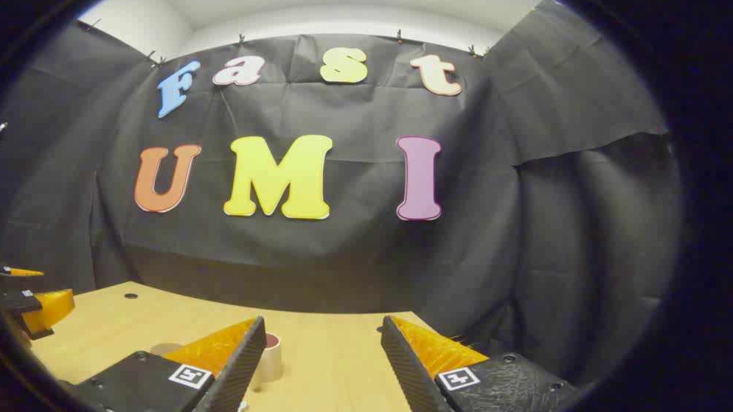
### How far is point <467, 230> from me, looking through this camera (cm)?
77.8

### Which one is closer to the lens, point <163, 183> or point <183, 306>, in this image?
point <183, 306>

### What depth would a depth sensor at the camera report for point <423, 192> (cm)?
76.0

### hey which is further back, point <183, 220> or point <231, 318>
point <183, 220>

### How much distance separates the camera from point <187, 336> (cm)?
35.8

